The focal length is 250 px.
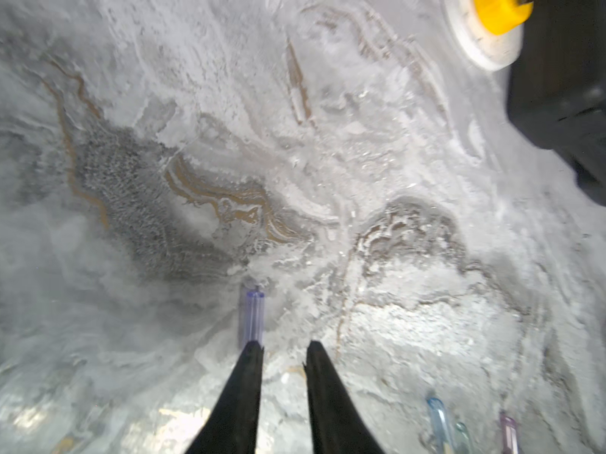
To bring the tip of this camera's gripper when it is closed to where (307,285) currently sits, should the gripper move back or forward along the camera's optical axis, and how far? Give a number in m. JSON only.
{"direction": "forward", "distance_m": 0.054}

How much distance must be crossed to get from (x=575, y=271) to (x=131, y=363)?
44.2 cm

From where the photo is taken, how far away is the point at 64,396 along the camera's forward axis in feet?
0.317

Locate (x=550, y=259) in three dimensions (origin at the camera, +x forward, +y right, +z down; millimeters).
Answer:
(294, 264, 32)

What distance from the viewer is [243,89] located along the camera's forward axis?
138mm

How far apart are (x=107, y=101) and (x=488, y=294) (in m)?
0.299

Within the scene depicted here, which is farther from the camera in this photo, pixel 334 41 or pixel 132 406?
pixel 334 41

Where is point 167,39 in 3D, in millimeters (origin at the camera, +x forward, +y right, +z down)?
(120, -68, -88)

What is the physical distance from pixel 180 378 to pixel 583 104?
1.167 ft

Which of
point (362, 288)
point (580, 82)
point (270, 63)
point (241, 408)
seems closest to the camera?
point (241, 408)

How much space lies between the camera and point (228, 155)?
0.132 metres

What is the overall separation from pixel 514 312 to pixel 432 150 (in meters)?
0.166

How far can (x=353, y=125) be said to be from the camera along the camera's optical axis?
0.571ft

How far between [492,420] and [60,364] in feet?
0.976

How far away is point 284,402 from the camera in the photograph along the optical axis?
140 millimetres

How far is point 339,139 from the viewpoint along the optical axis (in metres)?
0.168

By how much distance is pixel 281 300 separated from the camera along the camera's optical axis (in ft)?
0.467

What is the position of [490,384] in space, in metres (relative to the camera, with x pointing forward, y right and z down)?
(0.228, 0.154, 0.122)

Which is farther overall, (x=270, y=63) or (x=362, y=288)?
(x=362, y=288)

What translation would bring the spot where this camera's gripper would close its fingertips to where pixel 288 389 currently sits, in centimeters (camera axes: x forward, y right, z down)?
(4.5, -0.2, 3.6)

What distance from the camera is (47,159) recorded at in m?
0.096

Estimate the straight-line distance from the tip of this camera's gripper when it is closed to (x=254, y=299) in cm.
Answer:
4.4

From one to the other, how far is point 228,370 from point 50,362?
0.072 metres

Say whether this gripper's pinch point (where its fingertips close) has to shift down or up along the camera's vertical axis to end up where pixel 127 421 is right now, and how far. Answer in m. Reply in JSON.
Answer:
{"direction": "down", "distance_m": 0.031}

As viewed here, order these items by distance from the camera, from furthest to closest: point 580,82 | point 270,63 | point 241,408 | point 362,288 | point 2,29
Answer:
point 580,82, point 362,288, point 270,63, point 2,29, point 241,408

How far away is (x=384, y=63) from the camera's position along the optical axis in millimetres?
192

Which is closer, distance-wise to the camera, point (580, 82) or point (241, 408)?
point (241, 408)
